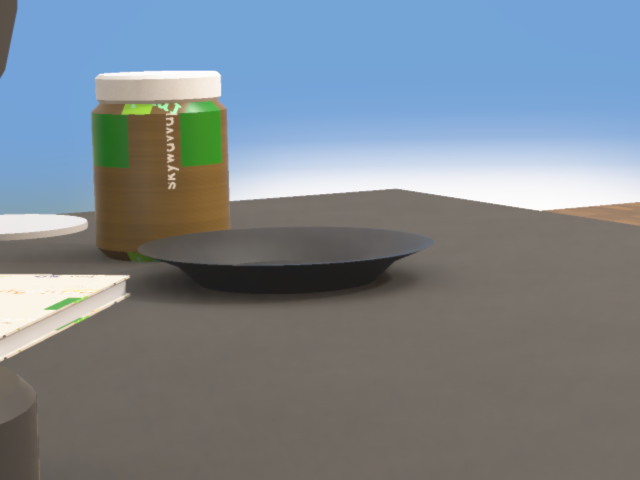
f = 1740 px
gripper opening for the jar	7.2 cm
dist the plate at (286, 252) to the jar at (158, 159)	8.4 cm
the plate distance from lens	88.9 cm
